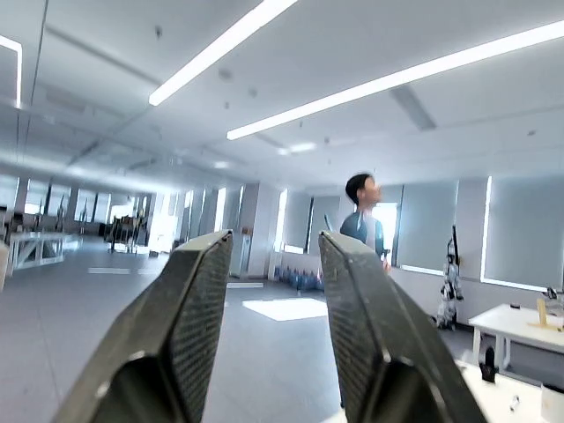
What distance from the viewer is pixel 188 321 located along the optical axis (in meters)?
0.061

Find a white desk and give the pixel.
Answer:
(515, 322)

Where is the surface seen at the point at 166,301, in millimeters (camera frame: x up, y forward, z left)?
(-17, 60, 26)

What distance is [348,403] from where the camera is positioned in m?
0.067

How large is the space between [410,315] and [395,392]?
0.051 feet

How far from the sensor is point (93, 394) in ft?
0.151

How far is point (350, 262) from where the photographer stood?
69 millimetres

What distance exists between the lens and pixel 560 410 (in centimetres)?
75.0

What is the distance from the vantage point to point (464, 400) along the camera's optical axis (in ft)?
0.152

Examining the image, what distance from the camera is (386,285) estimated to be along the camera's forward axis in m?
0.063

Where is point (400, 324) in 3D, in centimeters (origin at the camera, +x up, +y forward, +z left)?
(-2.1, 5.7, -2.5)

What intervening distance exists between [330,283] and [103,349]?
5.7cm

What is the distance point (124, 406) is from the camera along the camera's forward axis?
50 mm
